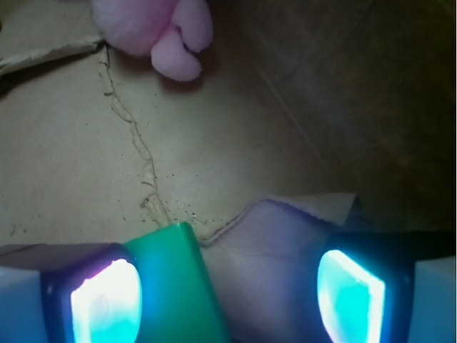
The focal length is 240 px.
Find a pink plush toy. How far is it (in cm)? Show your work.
Pixel: (167, 30)
Edge pixels: (106, 40), (211, 40)
Apparent span = 211 - 106 = 105 px
Physical span ≈ 4.2 cm
Distance from the camera = focal length × physical span / apparent span = 240 × 4.2 / 105 = 9.6 cm
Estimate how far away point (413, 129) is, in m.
0.07
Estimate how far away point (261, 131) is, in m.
0.10
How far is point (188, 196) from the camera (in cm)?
9.5
